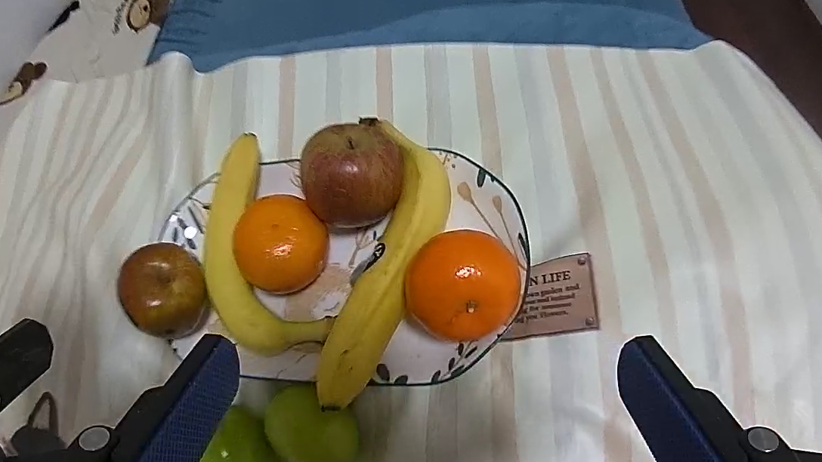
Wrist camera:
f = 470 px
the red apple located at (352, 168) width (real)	6 cm
